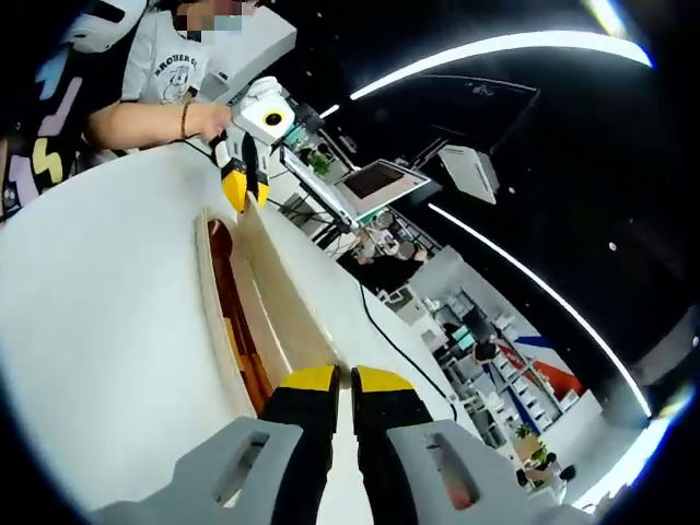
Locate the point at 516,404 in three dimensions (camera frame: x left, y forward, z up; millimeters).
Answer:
(-3267, 2867, -2721)

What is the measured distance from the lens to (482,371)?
136.24 inches

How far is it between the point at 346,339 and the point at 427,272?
5226 mm

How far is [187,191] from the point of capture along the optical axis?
25.0 cm

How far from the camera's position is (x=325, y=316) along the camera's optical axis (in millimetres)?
362

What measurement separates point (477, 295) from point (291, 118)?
5560mm

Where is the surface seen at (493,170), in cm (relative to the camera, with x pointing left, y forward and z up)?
(-201.8, 250.3, 126.6)

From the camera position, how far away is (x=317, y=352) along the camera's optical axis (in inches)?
5.32

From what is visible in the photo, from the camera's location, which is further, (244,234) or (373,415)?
(244,234)

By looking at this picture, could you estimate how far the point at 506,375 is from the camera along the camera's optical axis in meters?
3.387

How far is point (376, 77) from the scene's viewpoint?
288.9 centimetres

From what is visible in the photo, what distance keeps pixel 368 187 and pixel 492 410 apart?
3.002m

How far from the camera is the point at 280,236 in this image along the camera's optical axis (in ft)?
1.464

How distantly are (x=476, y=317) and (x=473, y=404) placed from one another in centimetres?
153.0

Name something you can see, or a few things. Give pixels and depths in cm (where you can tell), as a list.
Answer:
- tabletop (98, 328)
- lid (287, 301): 16.7 cm
- cutlery case (235, 317): 18.6 cm
- open laptop (366, 188): 70.7 cm

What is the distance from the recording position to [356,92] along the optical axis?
11.562 feet

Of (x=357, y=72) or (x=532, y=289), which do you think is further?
(x=532, y=289)

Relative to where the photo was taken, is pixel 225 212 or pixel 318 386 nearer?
pixel 318 386
